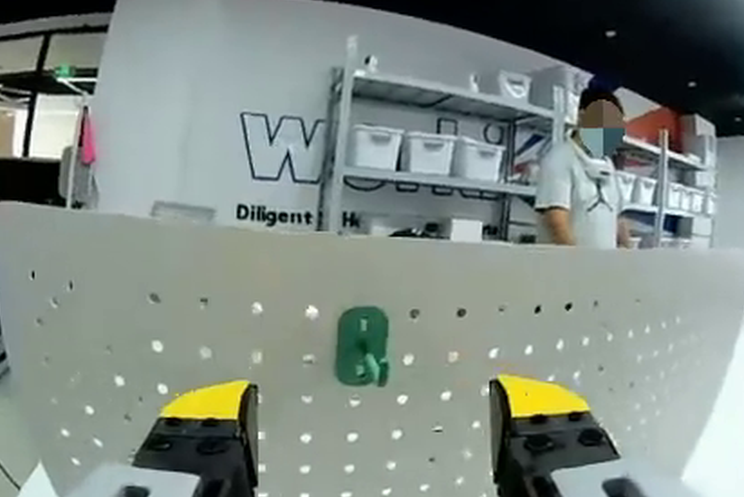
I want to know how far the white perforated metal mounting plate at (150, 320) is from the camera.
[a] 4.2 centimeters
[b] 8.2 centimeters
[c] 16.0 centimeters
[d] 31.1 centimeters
c
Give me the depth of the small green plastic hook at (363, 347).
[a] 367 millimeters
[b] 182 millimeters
b
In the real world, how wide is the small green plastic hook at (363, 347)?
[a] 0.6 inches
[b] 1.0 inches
b
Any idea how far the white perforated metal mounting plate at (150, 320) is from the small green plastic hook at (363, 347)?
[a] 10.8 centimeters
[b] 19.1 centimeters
a
